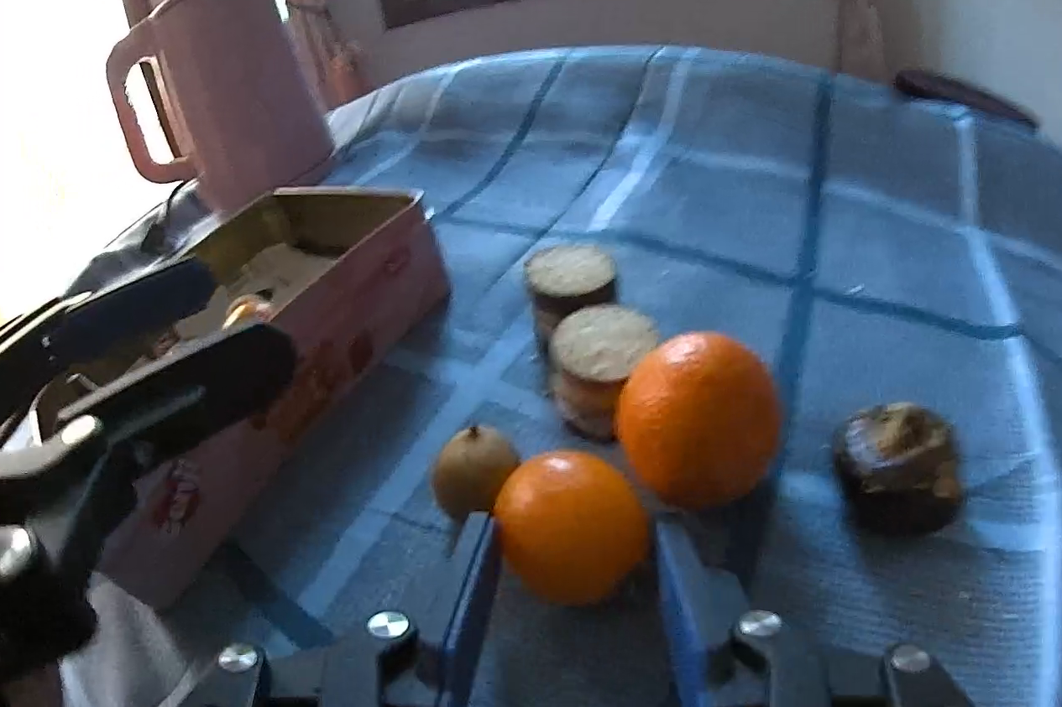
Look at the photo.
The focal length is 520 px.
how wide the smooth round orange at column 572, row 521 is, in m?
0.036m

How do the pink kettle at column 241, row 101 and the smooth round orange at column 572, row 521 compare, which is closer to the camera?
the smooth round orange

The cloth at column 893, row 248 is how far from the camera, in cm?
22.0cm

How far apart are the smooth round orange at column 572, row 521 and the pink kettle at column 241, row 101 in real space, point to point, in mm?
435mm

